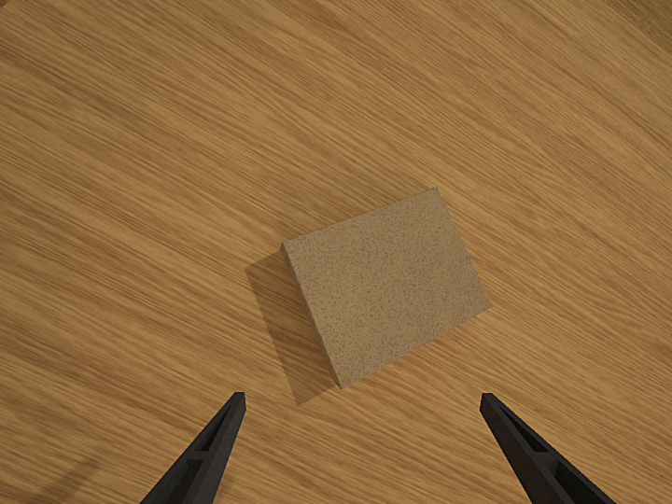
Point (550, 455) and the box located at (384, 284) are 5 in apart.
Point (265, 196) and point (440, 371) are 7 in apart.
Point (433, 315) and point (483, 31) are 12 in apart.
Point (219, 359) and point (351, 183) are 6 in apart.
